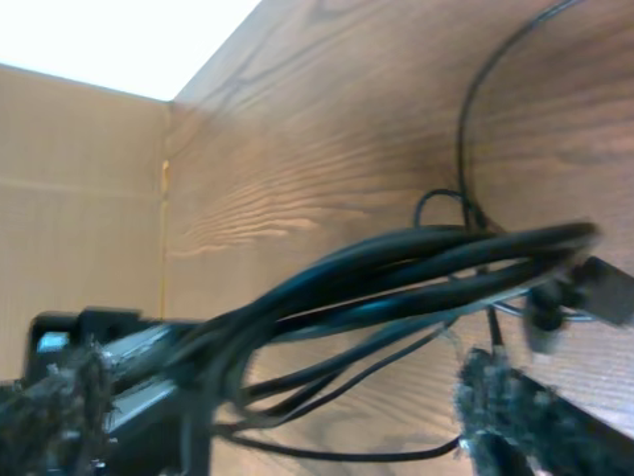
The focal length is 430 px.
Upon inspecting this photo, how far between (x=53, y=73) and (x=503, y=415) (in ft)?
3.073

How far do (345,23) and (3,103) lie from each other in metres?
0.644

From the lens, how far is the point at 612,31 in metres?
0.263

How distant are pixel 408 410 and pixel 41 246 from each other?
692mm

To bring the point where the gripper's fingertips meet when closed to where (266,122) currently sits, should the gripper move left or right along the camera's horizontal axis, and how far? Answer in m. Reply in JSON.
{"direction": "left", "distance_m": 0.059}

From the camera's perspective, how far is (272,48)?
0.570 m

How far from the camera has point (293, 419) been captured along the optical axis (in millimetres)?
479

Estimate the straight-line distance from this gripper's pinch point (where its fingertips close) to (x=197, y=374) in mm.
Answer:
27

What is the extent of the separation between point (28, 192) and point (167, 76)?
336 millimetres

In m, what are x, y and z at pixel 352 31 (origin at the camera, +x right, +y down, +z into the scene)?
(0.035, -0.213, 0.444)

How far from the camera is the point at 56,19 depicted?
622mm

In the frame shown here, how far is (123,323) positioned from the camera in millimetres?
179

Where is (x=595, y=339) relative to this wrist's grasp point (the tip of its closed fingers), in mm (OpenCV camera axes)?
(167, 23, 165)

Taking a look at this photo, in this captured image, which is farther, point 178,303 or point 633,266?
point 178,303

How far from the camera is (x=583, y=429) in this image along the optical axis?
0.229ft

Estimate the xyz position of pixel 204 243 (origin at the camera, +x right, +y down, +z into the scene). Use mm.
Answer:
(-190, 10, 706)

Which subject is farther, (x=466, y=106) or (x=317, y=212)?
(x=317, y=212)

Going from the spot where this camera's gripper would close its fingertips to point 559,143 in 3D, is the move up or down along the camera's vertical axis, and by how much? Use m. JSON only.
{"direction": "up", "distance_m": 0.093}

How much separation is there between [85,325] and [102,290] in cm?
68.6

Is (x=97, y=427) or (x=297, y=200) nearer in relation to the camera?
(x=97, y=427)

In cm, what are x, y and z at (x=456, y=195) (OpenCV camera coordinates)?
(10.5, -3.3, 33.7)

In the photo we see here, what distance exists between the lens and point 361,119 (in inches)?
16.72

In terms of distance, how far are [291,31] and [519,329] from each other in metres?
0.435

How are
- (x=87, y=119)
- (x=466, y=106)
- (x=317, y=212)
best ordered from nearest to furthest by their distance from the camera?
(x=466, y=106)
(x=317, y=212)
(x=87, y=119)

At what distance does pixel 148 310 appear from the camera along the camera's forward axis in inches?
32.89

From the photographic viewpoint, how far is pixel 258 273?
0.561 m

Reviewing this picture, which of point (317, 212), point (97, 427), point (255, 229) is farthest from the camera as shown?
point (255, 229)
